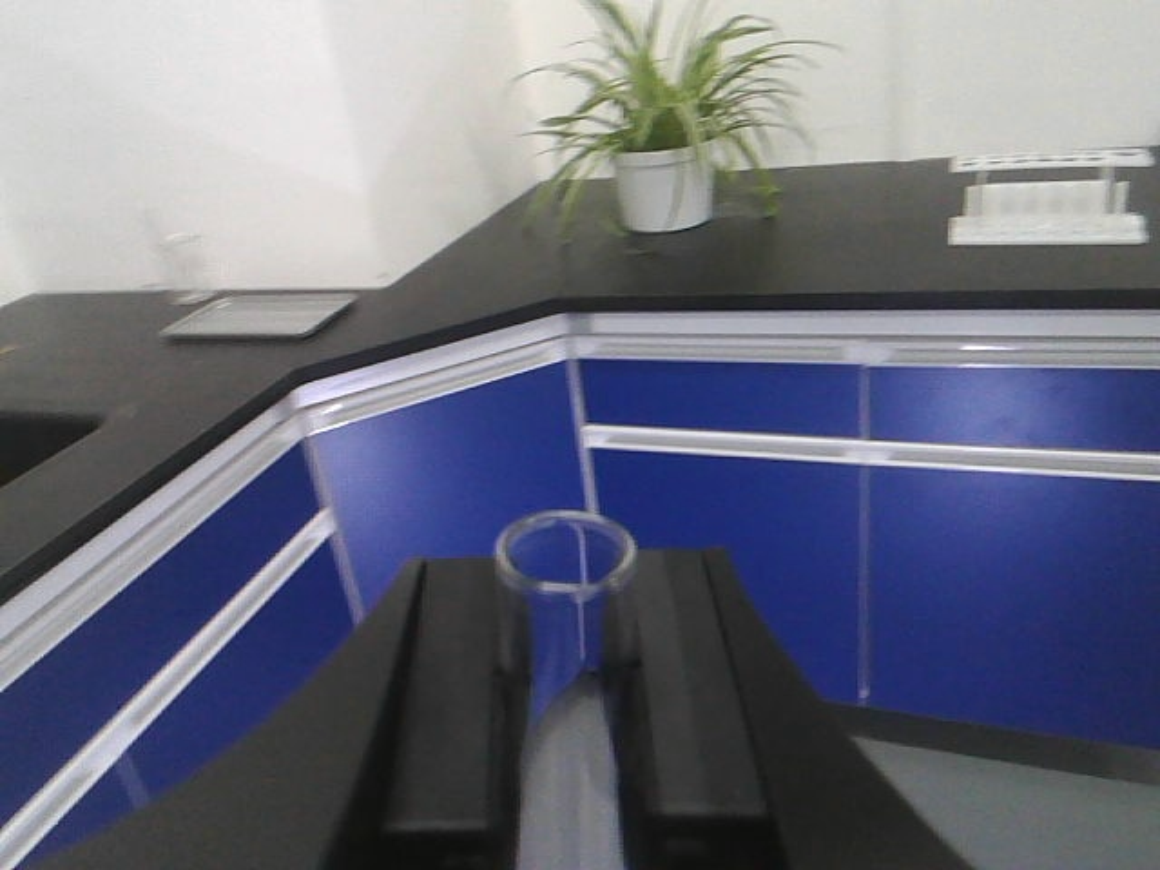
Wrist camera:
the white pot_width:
0.14m.
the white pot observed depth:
1.36m.
